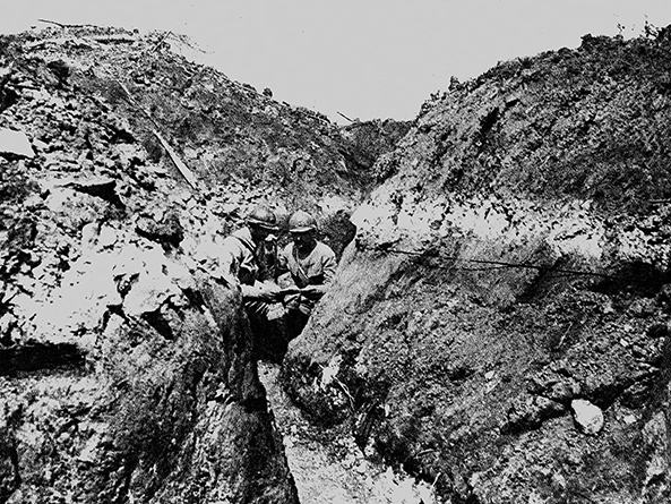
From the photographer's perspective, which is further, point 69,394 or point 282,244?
point 282,244

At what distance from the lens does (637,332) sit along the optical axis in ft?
16.5

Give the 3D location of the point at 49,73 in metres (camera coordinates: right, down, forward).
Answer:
(-2.13, -1.33, 5.63)

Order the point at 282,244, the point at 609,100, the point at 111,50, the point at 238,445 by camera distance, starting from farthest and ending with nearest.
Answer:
the point at 111,50 > the point at 282,244 > the point at 609,100 > the point at 238,445

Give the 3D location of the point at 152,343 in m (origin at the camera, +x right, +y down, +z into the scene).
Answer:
(-1.00, 0.50, 4.13)

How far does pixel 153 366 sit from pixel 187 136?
9.64 m

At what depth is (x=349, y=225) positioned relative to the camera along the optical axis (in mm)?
11625

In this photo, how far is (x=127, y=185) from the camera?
4.81m

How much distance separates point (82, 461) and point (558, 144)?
491 cm

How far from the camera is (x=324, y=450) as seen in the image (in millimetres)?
6352

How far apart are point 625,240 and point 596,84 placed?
2.20 metres

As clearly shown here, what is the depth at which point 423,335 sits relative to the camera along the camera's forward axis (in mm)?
6433

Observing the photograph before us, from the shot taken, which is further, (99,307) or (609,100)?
(609,100)

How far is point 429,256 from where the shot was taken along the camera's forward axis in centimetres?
697

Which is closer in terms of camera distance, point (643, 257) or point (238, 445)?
point (238, 445)

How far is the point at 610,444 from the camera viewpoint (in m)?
4.73

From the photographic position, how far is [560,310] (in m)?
5.62

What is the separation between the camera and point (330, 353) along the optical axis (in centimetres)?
700

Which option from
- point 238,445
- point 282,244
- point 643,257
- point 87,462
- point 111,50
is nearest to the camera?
point 87,462

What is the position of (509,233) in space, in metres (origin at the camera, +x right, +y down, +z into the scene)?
(1.49, -0.15, 6.46)

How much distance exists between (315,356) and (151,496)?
328cm

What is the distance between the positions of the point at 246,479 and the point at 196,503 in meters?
0.36

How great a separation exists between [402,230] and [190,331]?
11.7 ft
